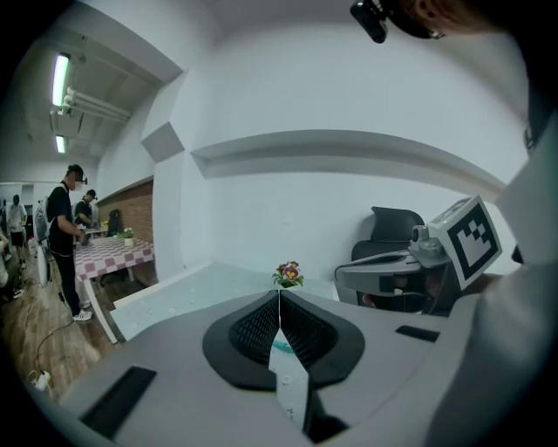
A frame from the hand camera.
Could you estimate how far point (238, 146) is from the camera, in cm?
69 cm.
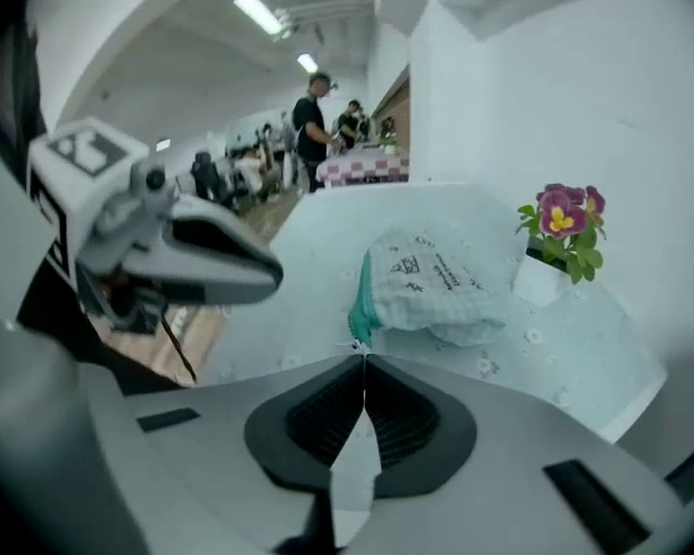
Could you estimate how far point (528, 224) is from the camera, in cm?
17 cm.
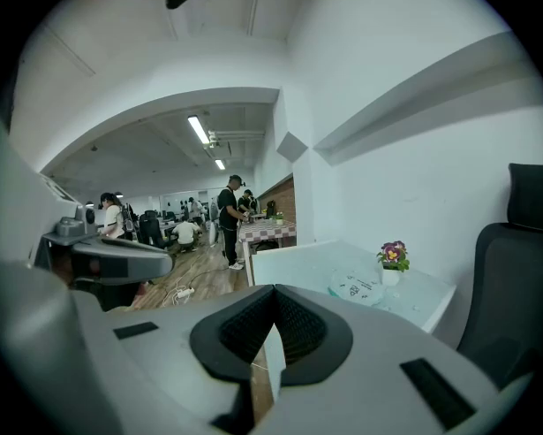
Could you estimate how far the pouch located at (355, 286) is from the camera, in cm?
32 cm.
